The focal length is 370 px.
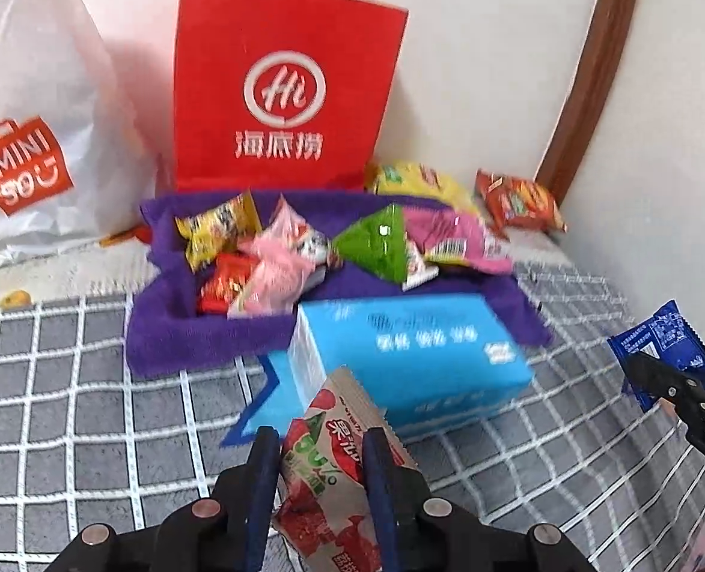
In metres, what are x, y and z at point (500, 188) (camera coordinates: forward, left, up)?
(0.600, -0.258, 0.178)

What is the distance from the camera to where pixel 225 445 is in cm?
20.4

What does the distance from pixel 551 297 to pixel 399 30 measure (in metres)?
0.36

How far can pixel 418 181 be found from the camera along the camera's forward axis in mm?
507

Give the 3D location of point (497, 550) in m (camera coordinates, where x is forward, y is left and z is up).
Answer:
(0.059, -0.033, -0.054)

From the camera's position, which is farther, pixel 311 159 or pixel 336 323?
pixel 311 159

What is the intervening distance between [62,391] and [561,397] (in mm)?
422

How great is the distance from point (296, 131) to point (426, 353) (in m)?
0.28

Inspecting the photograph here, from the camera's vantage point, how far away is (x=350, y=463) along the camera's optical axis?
105 mm

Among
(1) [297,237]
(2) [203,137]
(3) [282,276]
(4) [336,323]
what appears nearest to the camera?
(4) [336,323]

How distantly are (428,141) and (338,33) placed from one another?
29.0 centimetres

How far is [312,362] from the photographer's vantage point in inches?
8.51

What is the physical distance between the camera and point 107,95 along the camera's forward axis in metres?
0.25

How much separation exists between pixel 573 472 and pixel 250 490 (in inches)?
11.26

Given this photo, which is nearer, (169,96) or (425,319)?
(425,319)

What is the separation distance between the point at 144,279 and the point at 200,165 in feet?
0.47

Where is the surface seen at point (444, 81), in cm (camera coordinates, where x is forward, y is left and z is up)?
(50.9, -14.8, 32.6)

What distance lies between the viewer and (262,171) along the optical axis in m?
0.40

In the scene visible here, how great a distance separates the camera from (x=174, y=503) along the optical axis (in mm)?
166

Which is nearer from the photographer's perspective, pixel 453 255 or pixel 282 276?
pixel 282 276

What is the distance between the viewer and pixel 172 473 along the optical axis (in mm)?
180

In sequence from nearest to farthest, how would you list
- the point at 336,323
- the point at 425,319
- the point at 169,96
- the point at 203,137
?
the point at 336,323 → the point at 425,319 → the point at 203,137 → the point at 169,96

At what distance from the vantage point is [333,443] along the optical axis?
4.39 inches
